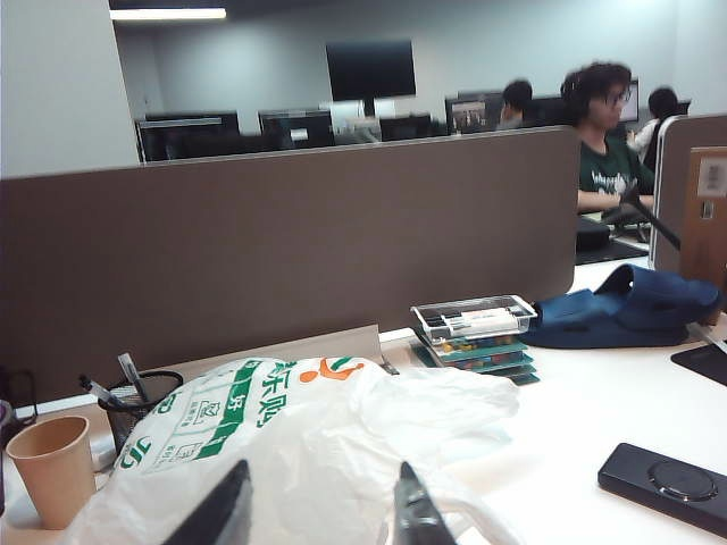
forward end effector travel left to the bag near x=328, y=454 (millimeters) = 177
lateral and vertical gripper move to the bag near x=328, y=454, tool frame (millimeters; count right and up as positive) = (-22, -192)
